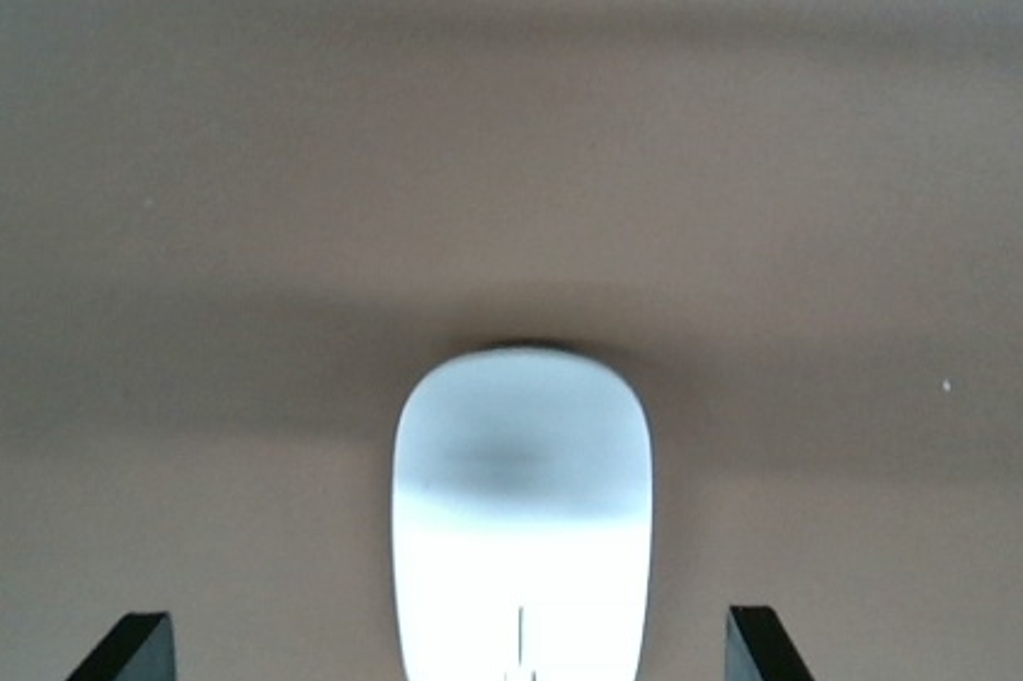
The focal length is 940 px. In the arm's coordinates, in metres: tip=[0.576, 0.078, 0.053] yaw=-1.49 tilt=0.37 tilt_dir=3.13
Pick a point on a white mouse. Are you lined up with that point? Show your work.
White mouse: at (524, 444)
Going straight down, the gripper lands at: (473, 464)
Gap right in the image ≈ 0.010 m
Gap up in the image ≈ 0.004 m
Image right, in the arm's axes = (cos(yaw), sin(yaw)) = (cos(-1.49), sin(-1.49)) = (0.081, -0.997)
Image up, in the arm's axes = (-sin(yaw), cos(yaw)) = (0.997, 0.081)
Move = gap right · image right + gap up · image up = 0.010 · (0.081, -0.997) + 0.004 · (0.997, 0.081) = (0.005, -0.010) m
New position = tip + move = (0.576, 0.078) + (0.005, -0.010) = (0.581, 0.068) m
Distance to move = √(0.005² + (-0.010)²) = 0.011 m
Lined up (within 0.02 m)? 0.011 < 0.02, so yes
